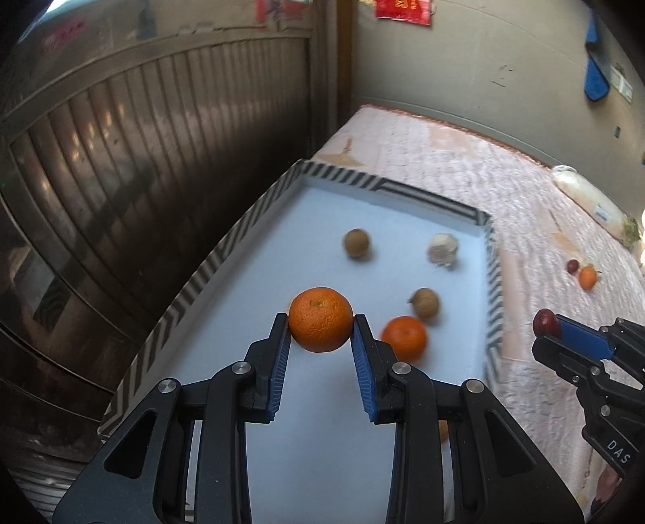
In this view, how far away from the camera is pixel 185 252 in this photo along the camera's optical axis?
0.994 feet

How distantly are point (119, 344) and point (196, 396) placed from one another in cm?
23.5

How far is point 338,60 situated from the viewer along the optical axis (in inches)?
20.56

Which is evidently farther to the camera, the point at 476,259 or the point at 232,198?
the point at 232,198

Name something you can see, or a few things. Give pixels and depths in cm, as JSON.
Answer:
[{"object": "orange tangerine", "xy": [320, 318], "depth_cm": 10.5}, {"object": "dark slatted door", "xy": [121, 181], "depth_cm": 17.7}, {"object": "striped-rimmed tray", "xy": [225, 246], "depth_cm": 19.3}, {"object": "pale chunk", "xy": [443, 250], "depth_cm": 20.0}]

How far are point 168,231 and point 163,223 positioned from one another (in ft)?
0.046

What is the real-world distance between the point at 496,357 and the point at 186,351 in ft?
0.738

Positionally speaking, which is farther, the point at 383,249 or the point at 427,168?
the point at 427,168

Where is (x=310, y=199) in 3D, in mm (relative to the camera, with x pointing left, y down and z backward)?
(10, -72, -273)

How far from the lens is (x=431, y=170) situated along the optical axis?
0.331m

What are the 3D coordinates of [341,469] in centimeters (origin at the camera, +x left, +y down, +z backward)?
(-1.4, 13.0, -11.7)

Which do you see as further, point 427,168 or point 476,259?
point 427,168

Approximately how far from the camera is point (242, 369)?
2.95 inches

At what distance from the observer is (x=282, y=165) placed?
0.513 metres

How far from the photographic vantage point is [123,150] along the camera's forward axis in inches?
6.54

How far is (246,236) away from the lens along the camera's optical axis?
21.7cm

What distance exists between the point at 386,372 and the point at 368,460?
99 mm

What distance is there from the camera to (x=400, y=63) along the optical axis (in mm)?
538
